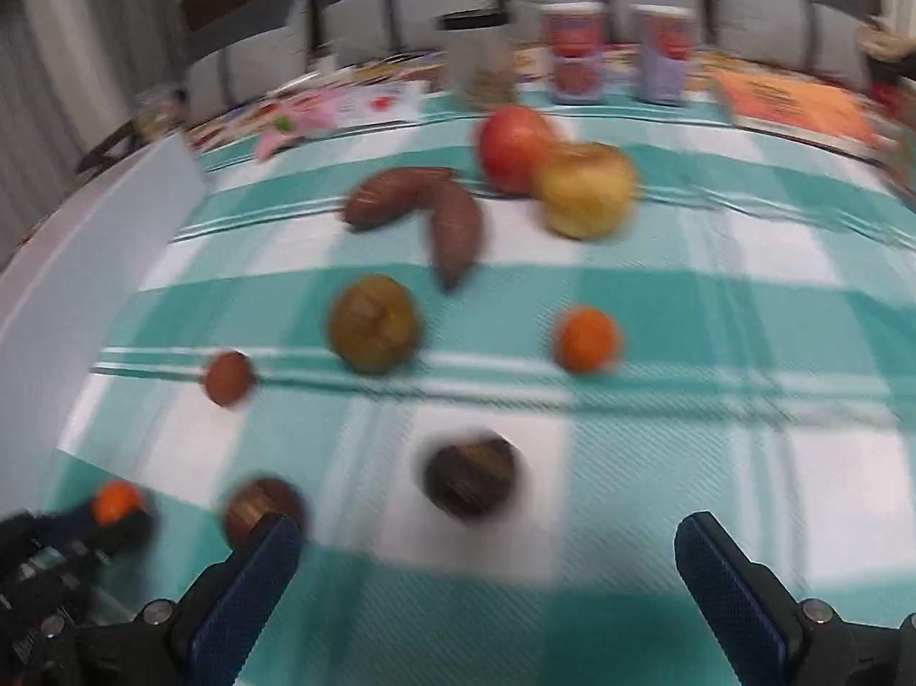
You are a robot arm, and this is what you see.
The photo places the dark wrinkled fruit at <470, 476> at a depth of 15.4 centimetres.
The real width of the dark wrinkled fruit at <470, 476> is roughly 3.6 centimetres.
